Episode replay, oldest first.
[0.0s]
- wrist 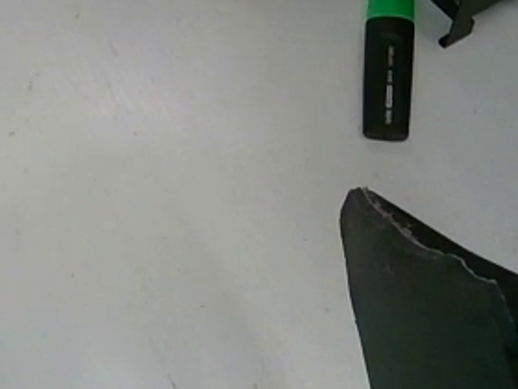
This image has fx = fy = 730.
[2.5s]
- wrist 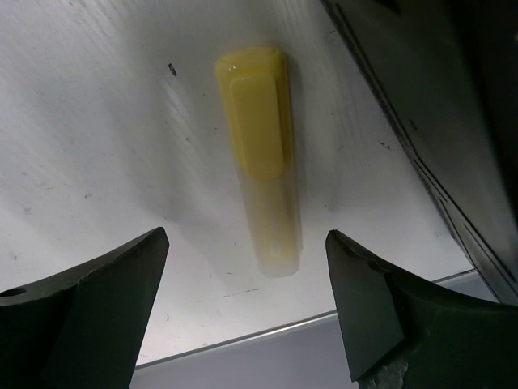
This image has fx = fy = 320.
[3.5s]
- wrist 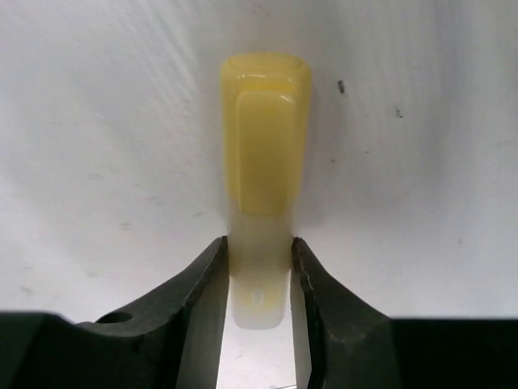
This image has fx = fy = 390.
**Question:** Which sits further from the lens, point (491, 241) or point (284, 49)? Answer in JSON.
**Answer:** {"result": "point (491, 241)"}

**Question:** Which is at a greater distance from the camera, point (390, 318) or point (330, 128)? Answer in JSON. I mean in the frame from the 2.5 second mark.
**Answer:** {"result": "point (330, 128)"}

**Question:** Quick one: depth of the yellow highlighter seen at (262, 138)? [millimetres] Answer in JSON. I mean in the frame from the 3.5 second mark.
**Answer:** {"result_mm": 108}

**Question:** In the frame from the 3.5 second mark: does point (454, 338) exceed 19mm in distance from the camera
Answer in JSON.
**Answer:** {"result": true}

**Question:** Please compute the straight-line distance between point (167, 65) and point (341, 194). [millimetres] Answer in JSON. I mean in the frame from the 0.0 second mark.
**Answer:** {"result_mm": 127}

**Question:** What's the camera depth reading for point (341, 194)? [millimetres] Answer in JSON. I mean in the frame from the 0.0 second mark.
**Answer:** {"result_mm": 387}

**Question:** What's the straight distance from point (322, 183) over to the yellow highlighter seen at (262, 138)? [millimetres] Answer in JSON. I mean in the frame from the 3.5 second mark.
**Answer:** {"result_mm": 41}

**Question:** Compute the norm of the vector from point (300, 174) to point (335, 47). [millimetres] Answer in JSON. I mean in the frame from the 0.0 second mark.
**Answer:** {"result_mm": 87}

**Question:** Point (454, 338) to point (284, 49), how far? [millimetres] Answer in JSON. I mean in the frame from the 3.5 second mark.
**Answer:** {"result_mm": 94}

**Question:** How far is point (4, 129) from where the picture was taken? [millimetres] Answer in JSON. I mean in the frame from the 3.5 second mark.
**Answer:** {"result_mm": 129}

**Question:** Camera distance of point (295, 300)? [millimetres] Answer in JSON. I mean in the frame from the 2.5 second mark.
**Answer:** {"result_mm": 219}

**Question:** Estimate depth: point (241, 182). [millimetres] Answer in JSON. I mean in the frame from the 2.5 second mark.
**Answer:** {"result_mm": 140}

